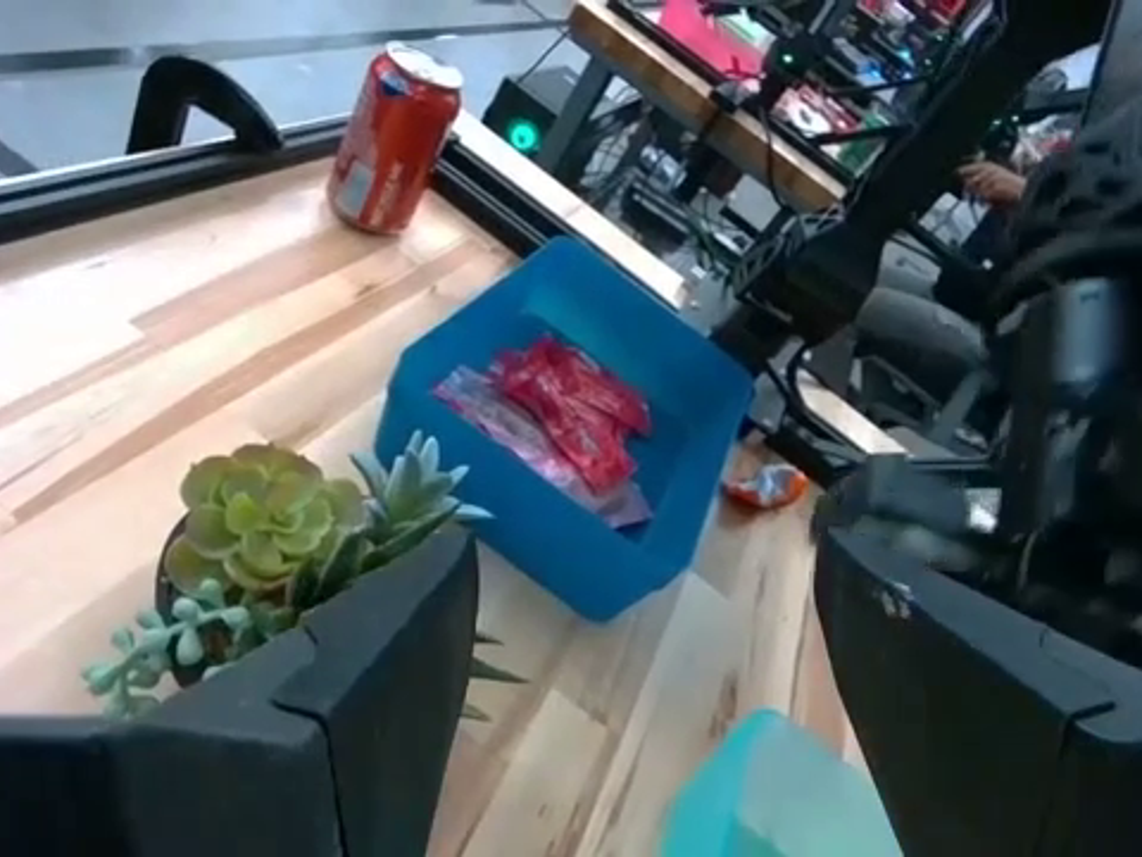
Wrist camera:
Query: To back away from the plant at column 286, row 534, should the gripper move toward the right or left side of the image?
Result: Right
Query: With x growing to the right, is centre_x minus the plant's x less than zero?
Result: No
